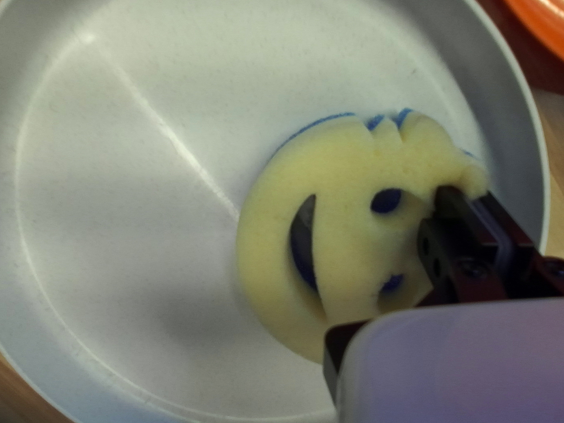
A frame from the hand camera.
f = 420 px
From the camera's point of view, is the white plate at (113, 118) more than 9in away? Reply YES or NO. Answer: NO.
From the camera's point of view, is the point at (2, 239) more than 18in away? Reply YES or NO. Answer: NO.
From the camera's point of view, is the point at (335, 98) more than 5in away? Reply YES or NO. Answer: YES.
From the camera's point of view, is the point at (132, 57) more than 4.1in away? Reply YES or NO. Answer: YES.
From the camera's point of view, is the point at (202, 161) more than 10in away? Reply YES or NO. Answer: NO.
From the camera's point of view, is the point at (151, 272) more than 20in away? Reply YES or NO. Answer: NO.
